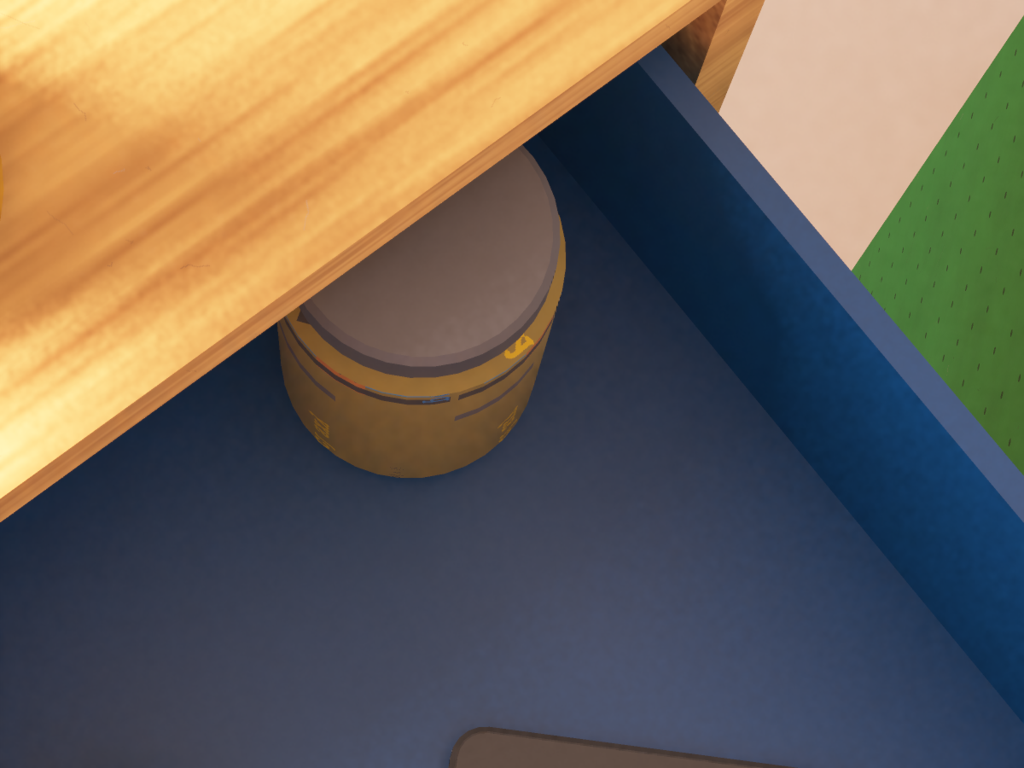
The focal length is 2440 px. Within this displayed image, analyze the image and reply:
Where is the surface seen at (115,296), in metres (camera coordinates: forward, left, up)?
(0.563, 0.092, 0.020)

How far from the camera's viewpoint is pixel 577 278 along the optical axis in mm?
740

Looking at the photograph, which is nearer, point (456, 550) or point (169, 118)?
point (169, 118)

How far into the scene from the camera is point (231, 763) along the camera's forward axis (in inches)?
27.40

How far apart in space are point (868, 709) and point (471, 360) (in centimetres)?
18.4

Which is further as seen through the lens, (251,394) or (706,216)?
(251,394)

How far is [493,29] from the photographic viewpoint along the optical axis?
1.922 feet

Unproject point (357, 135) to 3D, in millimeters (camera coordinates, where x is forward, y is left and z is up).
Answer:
(577, 36, 59)

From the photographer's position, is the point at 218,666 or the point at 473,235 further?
the point at 218,666

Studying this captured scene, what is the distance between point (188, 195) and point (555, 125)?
0.611 ft

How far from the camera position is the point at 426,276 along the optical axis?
609 mm

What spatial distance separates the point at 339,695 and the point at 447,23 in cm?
21.5

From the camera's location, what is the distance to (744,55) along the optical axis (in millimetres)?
2164

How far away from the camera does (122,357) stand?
1.835ft

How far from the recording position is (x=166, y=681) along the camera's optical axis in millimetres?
701

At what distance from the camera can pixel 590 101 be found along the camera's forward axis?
68.9cm

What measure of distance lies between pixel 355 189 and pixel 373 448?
0.420ft
